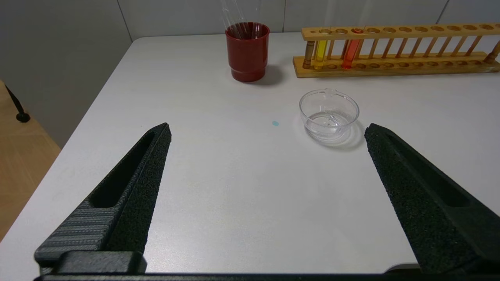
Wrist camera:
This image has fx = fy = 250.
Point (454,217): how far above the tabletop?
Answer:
About 21.6 centimetres.
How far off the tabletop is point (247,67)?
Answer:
About 3.4 centimetres.
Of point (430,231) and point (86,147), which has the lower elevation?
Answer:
Point (86,147).
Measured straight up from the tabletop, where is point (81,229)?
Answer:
About 21.9 centimetres.
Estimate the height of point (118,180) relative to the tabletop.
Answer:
About 21.4 centimetres.
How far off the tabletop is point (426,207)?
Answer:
About 20.9 centimetres.
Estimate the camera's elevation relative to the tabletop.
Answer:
About 28.5 centimetres.
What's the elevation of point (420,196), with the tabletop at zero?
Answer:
About 20.9 centimetres.
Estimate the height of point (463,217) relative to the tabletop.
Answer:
About 21.6 centimetres.
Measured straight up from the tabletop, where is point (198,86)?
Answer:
About 0.0 centimetres.
